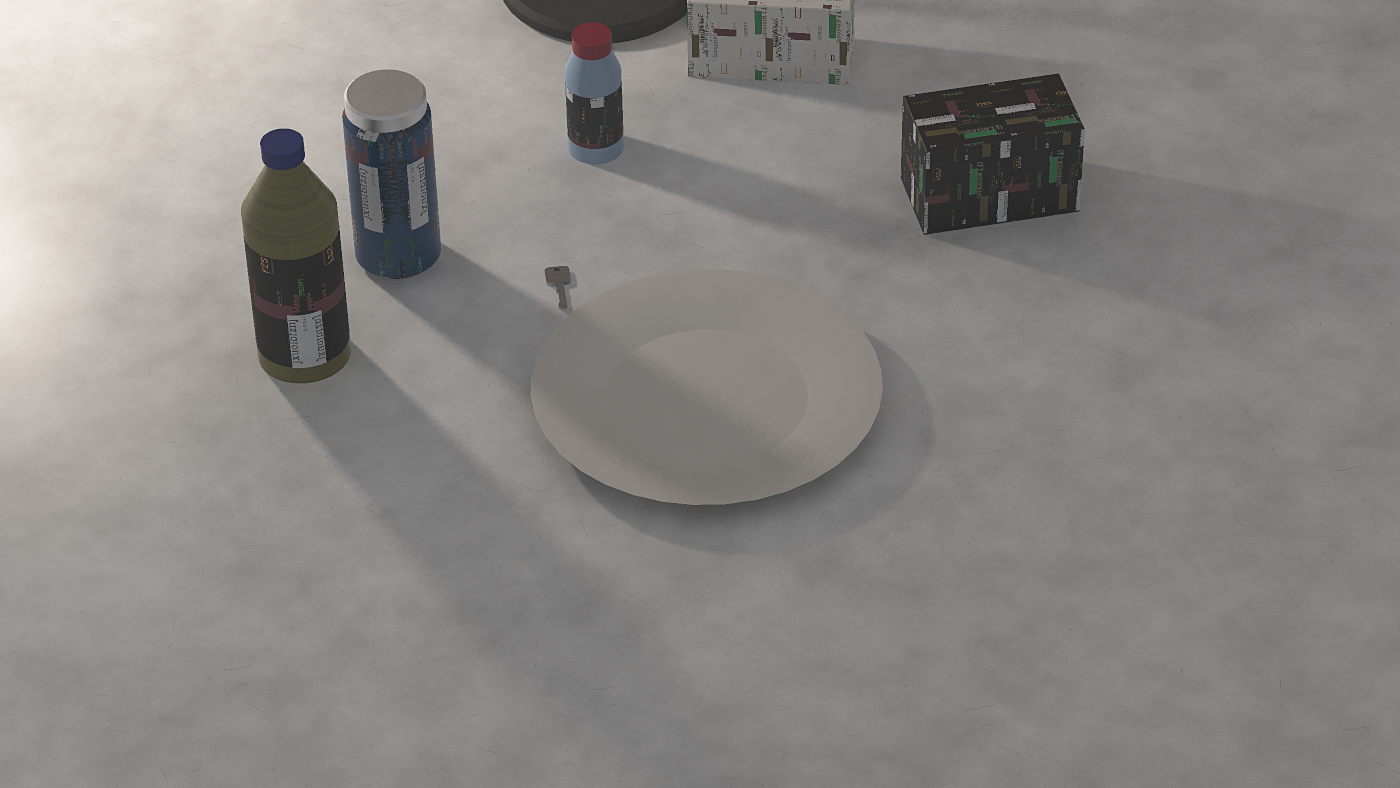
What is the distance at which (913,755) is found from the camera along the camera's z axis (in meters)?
2.55

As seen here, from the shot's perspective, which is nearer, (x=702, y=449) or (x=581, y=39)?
(x=702, y=449)

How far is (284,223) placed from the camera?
2.73 metres

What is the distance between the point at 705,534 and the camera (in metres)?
2.70

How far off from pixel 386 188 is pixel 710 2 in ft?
1.12

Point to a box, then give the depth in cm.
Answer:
(771, 40), 305.0 cm

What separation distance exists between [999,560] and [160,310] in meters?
0.66

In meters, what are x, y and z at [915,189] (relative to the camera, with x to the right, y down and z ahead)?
(0.161, -0.153, 2.939)

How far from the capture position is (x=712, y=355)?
2.83 metres

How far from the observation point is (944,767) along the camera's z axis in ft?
8.33

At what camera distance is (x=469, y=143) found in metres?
3.02

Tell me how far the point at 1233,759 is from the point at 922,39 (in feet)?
2.60

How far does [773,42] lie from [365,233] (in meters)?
0.38

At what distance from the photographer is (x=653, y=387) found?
2808mm

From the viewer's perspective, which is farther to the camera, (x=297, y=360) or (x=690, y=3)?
(x=690, y=3)

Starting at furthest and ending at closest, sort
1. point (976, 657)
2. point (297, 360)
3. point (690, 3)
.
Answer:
point (690, 3)
point (297, 360)
point (976, 657)

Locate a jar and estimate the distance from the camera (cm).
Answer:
[391,174], 283.3 cm

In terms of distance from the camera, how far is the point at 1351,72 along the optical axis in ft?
10.09

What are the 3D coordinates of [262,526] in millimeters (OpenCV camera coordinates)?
(-302, 91, 2713)
